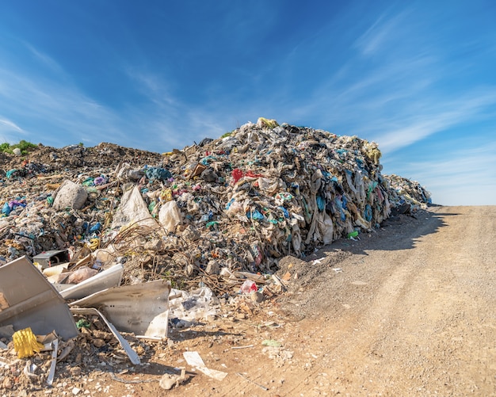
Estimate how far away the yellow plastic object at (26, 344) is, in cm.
270.1
